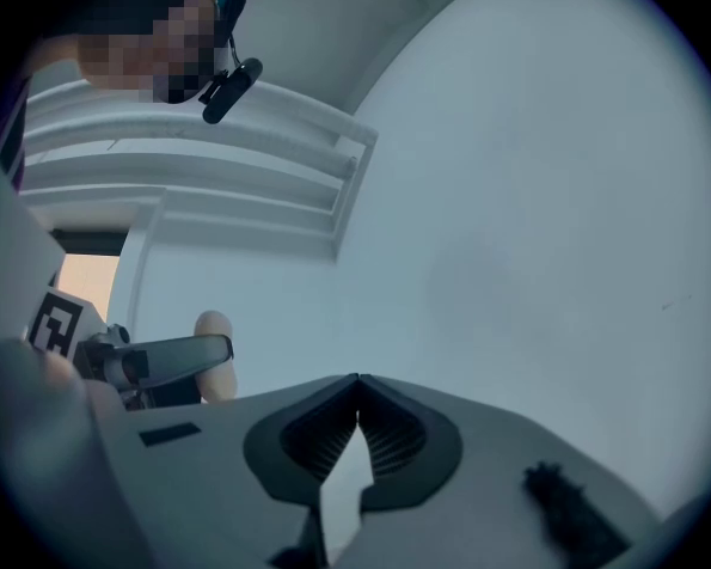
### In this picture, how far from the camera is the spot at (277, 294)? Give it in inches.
32.6 inches

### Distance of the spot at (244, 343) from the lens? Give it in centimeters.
67.6 centimeters

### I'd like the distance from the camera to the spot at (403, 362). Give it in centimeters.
54.5 centimeters

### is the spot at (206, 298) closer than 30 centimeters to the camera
no

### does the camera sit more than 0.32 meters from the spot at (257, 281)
yes

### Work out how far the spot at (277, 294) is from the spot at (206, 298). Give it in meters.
0.323 meters

